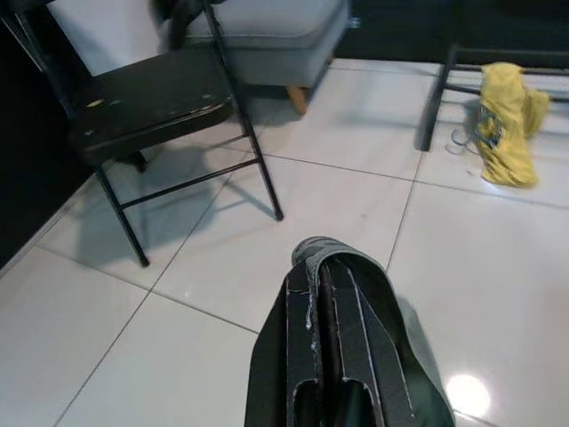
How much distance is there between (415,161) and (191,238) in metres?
0.679

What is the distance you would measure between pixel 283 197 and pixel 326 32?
22.01 inches

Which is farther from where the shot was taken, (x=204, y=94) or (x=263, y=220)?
(x=263, y=220)

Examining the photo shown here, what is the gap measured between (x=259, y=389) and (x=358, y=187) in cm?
99.5

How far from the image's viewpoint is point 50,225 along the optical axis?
1124 mm

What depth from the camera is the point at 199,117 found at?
2.439 ft

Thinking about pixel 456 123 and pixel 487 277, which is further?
pixel 456 123

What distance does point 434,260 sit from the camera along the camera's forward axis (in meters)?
0.867

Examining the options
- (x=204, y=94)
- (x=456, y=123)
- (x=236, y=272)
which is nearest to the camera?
(x=204, y=94)

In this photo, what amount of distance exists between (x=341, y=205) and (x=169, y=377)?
59.6 centimetres

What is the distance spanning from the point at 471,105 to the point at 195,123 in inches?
35.96

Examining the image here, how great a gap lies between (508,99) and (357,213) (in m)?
0.517

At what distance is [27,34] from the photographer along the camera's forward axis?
78.7 centimetres

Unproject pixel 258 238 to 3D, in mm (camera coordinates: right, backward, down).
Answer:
(-83, -977, 71)

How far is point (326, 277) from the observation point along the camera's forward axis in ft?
0.287

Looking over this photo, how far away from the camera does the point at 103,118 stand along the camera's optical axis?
0.788 meters

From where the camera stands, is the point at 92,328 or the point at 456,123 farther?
the point at 456,123

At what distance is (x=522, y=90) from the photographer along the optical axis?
1.002 meters

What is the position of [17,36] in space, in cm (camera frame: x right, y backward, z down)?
(-68.6, -92.0, -44.1)

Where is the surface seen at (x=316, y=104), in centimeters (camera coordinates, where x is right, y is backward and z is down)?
(10.0, -131.5, -38.7)

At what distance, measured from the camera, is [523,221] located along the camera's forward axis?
899 millimetres

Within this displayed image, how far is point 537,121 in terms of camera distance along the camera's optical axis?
101.5 cm

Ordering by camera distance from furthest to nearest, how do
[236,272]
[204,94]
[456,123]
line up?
[456,123], [236,272], [204,94]
